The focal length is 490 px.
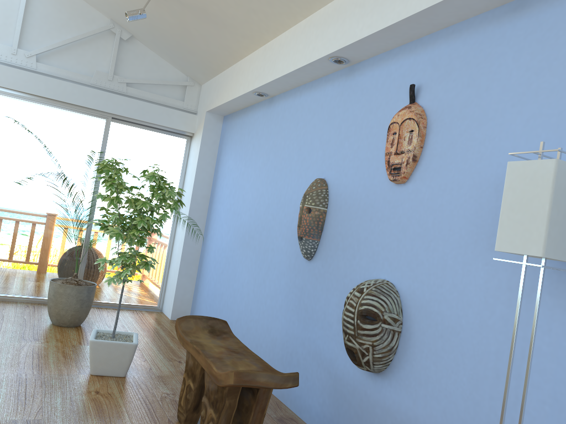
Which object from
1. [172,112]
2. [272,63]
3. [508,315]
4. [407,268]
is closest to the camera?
[508,315]

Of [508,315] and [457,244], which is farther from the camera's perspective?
[457,244]

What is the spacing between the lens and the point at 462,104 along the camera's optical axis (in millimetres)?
2199

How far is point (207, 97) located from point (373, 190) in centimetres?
303

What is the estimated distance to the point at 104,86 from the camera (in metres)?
5.02

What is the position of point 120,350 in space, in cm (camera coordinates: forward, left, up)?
(311, 103, -88)

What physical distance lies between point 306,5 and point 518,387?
2548 mm

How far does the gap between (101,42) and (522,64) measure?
171 inches

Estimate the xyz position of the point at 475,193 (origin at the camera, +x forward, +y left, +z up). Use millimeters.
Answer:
(2051, -806, 77)

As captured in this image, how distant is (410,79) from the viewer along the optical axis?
2.55 metres

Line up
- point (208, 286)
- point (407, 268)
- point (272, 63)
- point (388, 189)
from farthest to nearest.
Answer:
1. point (208, 286)
2. point (272, 63)
3. point (388, 189)
4. point (407, 268)

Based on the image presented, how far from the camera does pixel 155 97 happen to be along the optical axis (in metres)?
5.25

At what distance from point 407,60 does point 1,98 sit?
3.90 meters

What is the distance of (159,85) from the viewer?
5.31 meters

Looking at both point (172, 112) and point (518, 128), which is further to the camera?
point (172, 112)

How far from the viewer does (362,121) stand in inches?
113

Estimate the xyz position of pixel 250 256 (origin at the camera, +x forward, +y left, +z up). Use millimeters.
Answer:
(4017, 270, -369)

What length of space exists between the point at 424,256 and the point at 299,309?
3.77 ft

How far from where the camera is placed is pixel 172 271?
5.30 m

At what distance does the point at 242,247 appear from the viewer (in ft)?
13.7

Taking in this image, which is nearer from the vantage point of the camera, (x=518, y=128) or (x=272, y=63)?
(x=518, y=128)

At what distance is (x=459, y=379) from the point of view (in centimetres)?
197

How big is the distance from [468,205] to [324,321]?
119 centimetres
